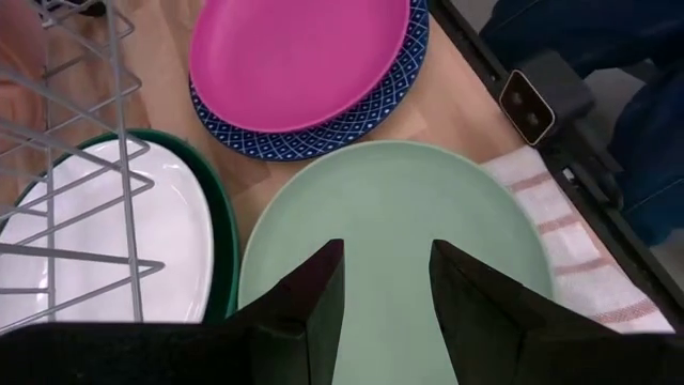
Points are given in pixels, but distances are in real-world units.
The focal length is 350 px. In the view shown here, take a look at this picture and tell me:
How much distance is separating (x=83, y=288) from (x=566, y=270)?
374 millimetres

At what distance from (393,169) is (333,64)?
0.363 ft

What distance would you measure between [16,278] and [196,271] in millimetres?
172

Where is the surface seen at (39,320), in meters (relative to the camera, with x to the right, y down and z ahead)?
(-0.255, 0.104, 0.286)

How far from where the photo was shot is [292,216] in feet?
0.838

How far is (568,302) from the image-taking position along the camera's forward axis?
8.24 inches

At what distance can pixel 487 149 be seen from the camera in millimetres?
255

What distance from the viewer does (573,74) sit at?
202mm

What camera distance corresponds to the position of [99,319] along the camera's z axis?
0.282 metres

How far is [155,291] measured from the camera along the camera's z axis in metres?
0.277

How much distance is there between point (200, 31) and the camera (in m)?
0.313

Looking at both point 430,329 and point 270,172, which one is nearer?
point 430,329

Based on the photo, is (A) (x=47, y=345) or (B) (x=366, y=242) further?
(B) (x=366, y=242)

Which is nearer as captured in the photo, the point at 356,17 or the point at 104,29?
the point at 356,17

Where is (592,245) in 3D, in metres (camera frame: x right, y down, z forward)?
(0.159, 0.032, 0.219)

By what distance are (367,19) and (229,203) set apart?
19.1 centimetres

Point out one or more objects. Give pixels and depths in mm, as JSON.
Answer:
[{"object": "blue patterned plate", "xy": [358, 109], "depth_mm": 276}, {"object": "light green plate", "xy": [398, 214], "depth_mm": 249}]

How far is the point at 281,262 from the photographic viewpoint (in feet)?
0.832
